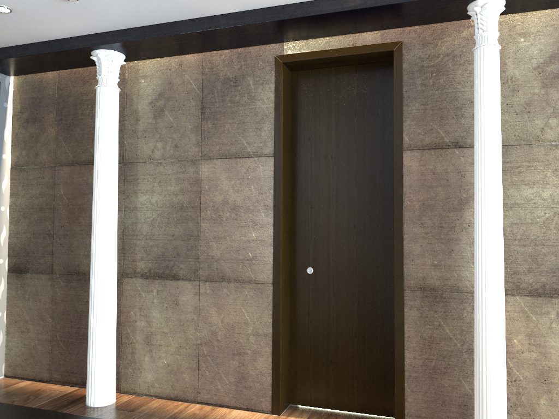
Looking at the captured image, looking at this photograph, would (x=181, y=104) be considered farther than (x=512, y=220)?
Yes

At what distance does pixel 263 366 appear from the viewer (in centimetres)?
377

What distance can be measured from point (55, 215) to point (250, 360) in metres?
2.27

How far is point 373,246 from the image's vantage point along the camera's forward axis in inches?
148

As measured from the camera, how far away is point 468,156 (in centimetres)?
335

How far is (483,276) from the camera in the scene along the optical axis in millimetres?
3014

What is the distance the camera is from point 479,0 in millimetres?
3068

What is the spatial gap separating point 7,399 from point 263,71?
344 centimetres

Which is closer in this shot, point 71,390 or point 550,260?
point 550,260

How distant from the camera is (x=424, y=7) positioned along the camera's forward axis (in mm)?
3180

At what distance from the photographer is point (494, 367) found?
2.96m

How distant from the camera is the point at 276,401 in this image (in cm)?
372

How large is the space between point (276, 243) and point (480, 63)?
1901 mm

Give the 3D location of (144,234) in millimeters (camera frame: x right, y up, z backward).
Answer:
(-1160, -219, -4172)

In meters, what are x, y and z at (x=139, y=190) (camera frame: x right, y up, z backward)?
(-1.22, 0.16, -4.21)

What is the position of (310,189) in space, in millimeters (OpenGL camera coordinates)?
(256, 167, -3953)

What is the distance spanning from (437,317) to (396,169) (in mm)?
1081

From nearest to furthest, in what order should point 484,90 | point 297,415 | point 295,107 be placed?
1. point 484,90
2. point 297,415
3. point 295,107

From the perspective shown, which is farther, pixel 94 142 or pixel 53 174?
pixel 53 174

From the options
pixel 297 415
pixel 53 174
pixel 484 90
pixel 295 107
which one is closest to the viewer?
pixel 484 90

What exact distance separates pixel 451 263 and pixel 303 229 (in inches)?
46.7

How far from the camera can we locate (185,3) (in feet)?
11.0

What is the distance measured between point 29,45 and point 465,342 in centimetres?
419
